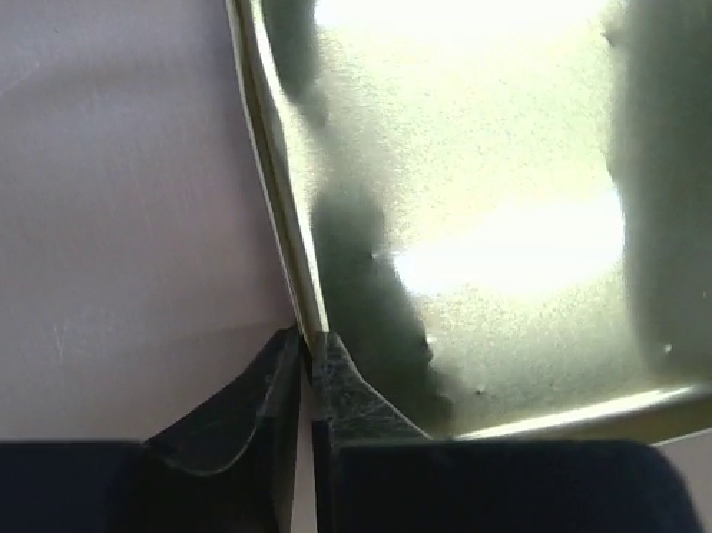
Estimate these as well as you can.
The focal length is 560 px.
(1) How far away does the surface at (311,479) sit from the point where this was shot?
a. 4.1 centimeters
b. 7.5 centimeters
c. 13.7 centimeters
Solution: a.
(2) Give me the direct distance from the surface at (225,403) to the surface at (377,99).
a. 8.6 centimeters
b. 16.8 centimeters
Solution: a.
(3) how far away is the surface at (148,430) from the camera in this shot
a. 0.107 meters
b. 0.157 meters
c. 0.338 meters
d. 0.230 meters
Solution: b.
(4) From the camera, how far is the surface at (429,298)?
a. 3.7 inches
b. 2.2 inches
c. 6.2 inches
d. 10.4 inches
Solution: c.
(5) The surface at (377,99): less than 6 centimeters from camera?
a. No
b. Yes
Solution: a.
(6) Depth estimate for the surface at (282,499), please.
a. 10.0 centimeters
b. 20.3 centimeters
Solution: a.
